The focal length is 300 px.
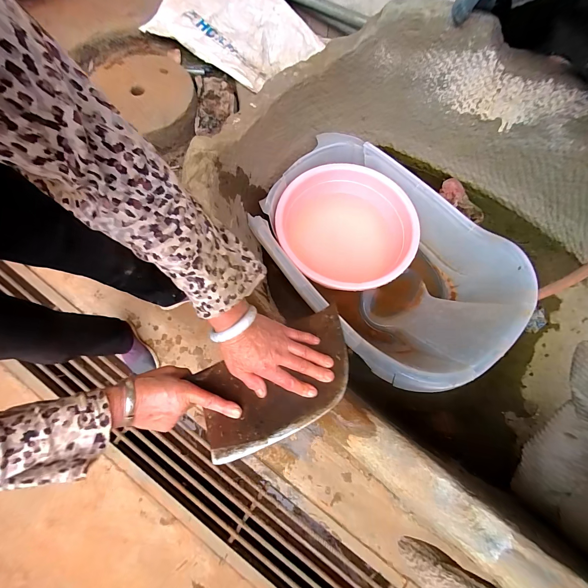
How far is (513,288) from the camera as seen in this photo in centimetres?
72.9

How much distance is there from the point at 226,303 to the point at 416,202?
0.70m

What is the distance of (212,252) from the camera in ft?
1.07

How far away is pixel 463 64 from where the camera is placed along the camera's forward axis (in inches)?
27.17

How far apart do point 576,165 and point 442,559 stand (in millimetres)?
939

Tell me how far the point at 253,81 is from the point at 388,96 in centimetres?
51.2

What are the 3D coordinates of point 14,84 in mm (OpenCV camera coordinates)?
(-164, -123, 174)

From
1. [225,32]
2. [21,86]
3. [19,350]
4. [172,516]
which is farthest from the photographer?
[225,32]

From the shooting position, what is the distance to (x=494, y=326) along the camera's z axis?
2.198 ft

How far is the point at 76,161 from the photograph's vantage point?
214 mm

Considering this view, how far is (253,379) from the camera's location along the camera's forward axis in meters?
0.40

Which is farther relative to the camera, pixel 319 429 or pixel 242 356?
pixel 319 429

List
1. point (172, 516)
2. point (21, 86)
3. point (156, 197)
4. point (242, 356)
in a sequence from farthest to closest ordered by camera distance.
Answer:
point (172, 516) > point (242, 356) > point (156, 197) > point (21, 86)

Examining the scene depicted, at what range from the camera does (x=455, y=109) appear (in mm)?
792

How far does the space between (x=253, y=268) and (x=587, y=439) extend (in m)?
0.73

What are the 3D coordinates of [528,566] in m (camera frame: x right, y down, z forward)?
(0.275, 0.319, 0.346)

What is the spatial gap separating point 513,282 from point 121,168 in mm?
839

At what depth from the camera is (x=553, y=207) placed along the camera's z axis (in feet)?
2.87

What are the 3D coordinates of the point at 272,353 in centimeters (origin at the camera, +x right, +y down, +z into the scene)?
(-2.9, 7.9, 38.8)

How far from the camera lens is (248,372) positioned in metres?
0.39

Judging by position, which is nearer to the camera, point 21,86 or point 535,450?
point 21,86

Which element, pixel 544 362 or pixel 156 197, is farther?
pixel 544 362

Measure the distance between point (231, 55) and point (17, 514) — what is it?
1.70 metres
